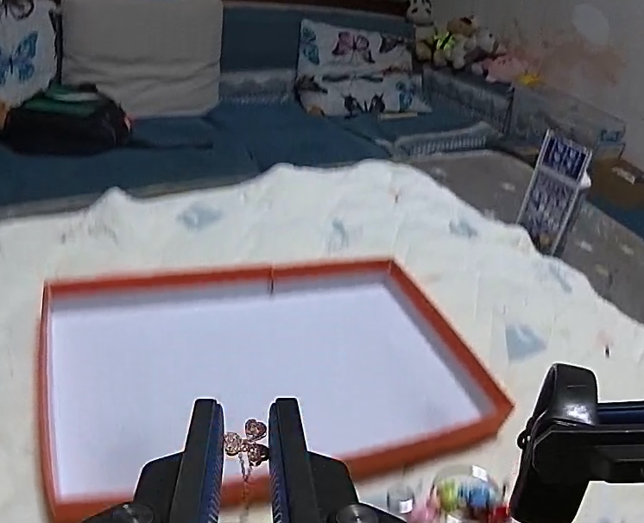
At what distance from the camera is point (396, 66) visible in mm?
2306

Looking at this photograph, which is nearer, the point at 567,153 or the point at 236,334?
the point at 236,334

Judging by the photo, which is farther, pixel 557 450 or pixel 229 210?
pixel 229 210

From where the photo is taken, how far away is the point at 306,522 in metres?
0.079

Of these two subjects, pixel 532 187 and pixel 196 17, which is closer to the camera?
pixel 532 187

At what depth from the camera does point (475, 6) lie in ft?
7.567

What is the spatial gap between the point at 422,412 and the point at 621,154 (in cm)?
197.5

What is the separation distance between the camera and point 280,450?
99mm

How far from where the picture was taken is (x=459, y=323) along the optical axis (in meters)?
0.454

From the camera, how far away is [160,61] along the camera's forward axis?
175.3 centimetres

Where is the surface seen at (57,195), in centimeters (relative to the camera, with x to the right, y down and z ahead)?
(-65.4, -16.9, 119.8)

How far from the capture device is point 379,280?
481 millimetres

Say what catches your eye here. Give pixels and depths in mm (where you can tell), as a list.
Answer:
- rose-gold necklace (247,444)
- orange-rimmed tray (163,279): 395 mm
- blue sofa (163,158): 1468 mm

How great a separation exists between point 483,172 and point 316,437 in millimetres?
612

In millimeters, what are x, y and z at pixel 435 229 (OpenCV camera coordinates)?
(128, -35, 589)

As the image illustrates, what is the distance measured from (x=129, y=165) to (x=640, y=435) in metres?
1.444

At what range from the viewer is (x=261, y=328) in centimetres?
40.4

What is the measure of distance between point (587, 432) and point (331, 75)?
2.158m
